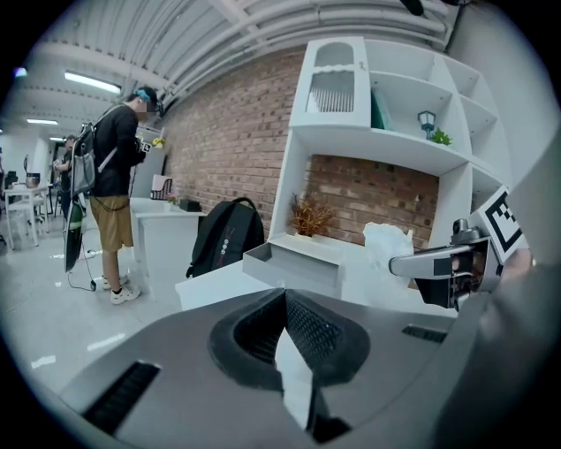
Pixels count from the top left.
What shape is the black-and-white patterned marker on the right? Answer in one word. Square
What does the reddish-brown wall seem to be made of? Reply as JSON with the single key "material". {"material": "brick"}
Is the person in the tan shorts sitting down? No, the person in the tan shorts is standing.
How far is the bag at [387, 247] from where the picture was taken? It's 6.2 inches away.
